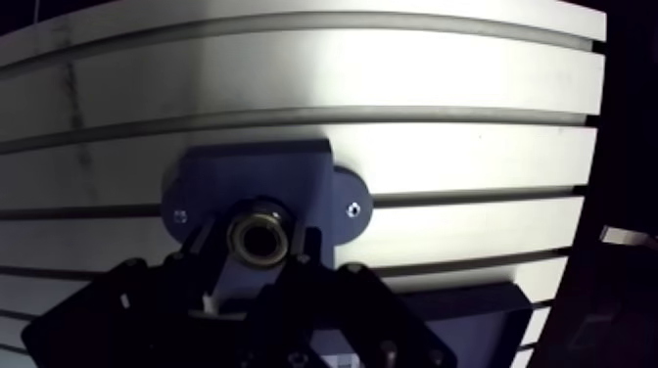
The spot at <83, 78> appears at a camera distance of 6.8 inches.
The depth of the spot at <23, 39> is 6.3 inches.
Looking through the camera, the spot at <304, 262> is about 5.2 inches away.
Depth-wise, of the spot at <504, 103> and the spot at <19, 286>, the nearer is the spot at <504, 103>.
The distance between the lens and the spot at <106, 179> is 7.8 inches.
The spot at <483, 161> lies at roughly 8.1 inches from the camera.
